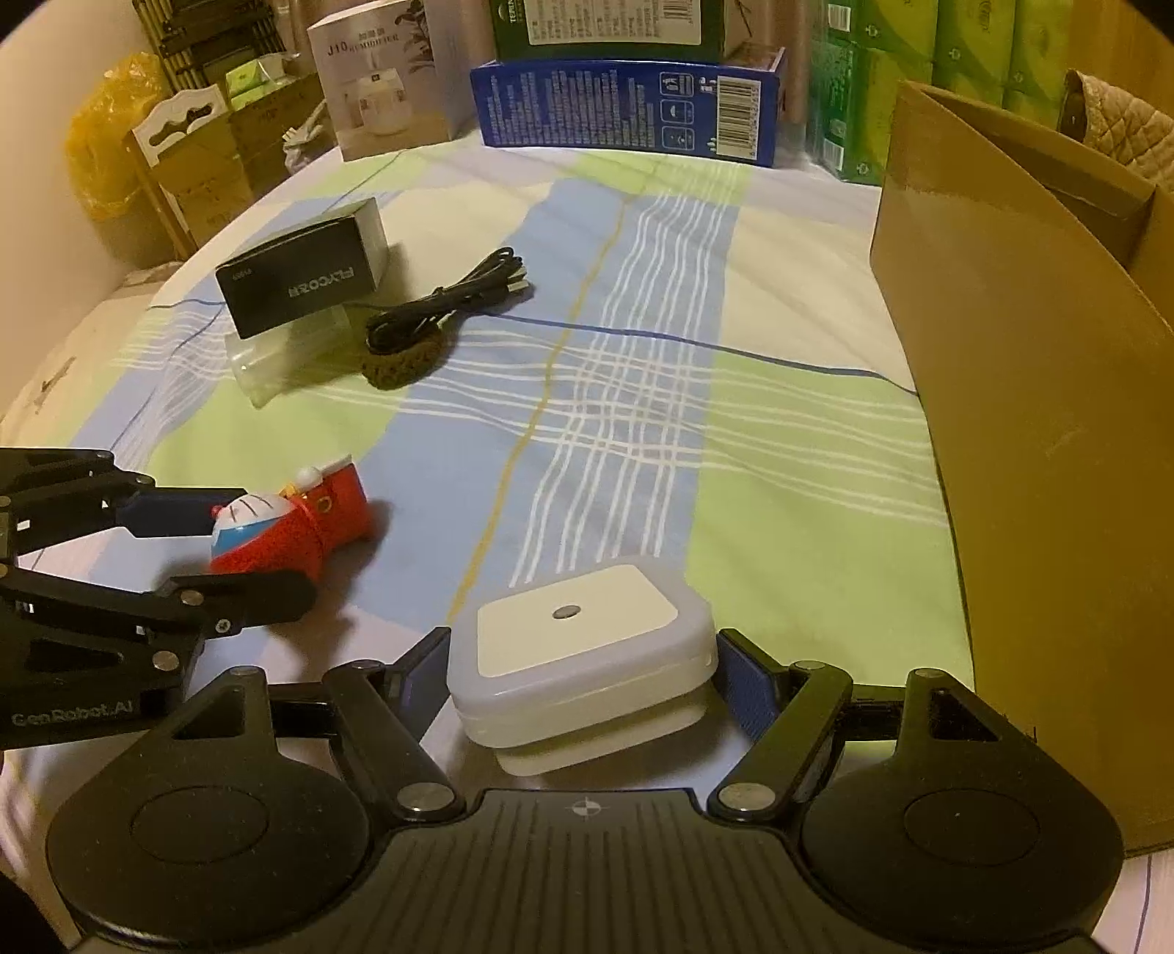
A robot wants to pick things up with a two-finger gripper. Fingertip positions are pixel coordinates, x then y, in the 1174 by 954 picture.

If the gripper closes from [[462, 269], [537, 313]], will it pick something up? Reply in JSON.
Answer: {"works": true}

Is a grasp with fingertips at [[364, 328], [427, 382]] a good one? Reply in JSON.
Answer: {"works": false, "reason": "blocked"}

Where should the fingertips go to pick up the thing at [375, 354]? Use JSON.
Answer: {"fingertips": [[460, 270], [517, 320]]}

